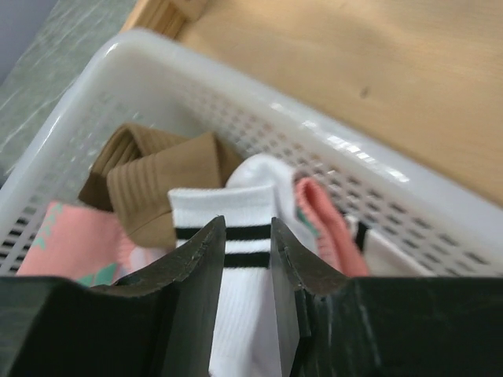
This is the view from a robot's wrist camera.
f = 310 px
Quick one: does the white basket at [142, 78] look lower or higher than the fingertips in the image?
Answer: higher
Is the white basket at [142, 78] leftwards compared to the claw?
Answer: yes
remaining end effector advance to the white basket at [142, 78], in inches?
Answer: 4.7in
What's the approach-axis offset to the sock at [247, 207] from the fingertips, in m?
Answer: 0.029m
